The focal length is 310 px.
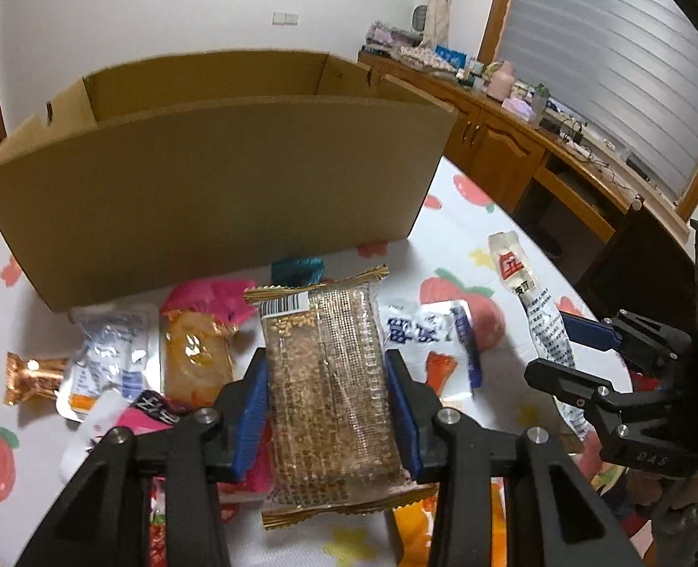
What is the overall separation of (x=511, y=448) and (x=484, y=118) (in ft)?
4.986

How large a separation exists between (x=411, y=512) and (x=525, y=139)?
4.586ft

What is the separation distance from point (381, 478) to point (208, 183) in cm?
15.8

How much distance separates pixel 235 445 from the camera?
68mm

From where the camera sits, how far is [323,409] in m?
0.098

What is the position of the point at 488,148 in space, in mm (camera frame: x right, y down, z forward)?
(669, -630, 1240)

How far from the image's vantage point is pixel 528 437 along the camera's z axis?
0.066 m

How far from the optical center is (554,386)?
13.3 cm

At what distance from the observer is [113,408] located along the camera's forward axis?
0.114 m

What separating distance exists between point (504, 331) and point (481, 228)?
138 mm

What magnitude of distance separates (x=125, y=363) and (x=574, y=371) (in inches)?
9.80

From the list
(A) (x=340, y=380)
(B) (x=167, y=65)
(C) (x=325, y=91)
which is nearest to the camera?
(A) (x=340, y=380)

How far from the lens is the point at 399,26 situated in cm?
169.9

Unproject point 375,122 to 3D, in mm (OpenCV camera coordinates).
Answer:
(16, -94, 162)

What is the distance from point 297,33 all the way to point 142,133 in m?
2.110

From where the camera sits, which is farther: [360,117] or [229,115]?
[360,117]

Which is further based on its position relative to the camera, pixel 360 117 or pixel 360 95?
pixel 360 95

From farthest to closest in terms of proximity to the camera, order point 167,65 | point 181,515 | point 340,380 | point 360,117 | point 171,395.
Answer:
point 167,65
point 360,117
point 171,395
point 340,380
point 181,515

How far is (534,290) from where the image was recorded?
16.2 cm

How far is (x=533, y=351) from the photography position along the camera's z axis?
21.9 centimetres

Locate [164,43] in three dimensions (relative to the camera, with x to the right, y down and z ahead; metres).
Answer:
(-1.055, -1.416, 1.128)

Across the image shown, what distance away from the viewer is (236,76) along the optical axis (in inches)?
10.96
